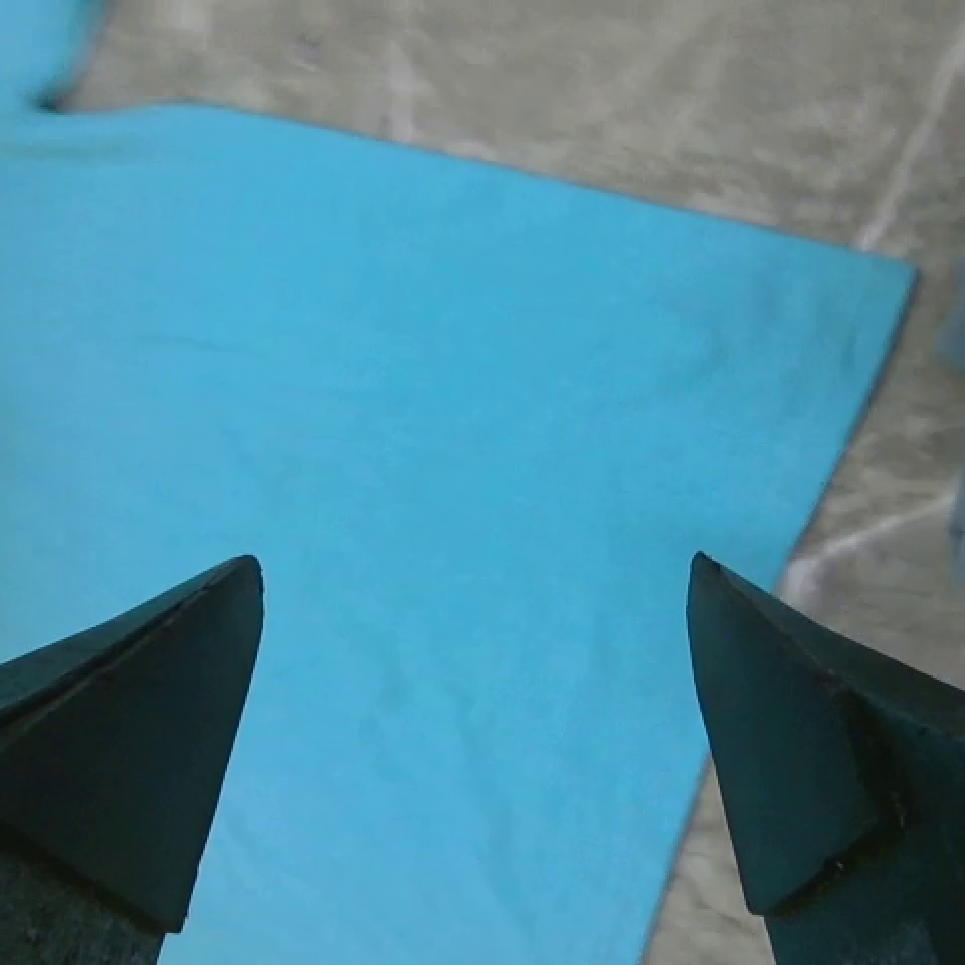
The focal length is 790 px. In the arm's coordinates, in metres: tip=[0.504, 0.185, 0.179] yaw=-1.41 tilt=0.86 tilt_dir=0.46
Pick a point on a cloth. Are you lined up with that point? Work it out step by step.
Cloth: pixel (153, 342)
Where the gripper would land if it went straight down: (627, 500)
Error right in the image ≈ -0.220 m
Error up in the image ≈ 0.067 m
Image right, in the arm's axes = (cos(yaw), sin(yaw)) = (cos(-1.41), sin(-1.41)) = (0.160, -0.987)
Image up, in the arm's axes = (-sin(yaw), cos(yaw)) = (0.987, 0.160)
Move = error right × image right + error up × image up = -0.220 × (0.160, -0.987) + 0.067 × (0.987, 0.160) = (0.031, 0.228) m
Goal = tip + move = (0.504, 0.185) + (0.031, 0.228) = (0.535, 0.413) m
Length of the move = √(0.031² + 0.228²) = 0.230 m
Lined up (within 0.02 m)? 0.230 ≥ 0.02, so no
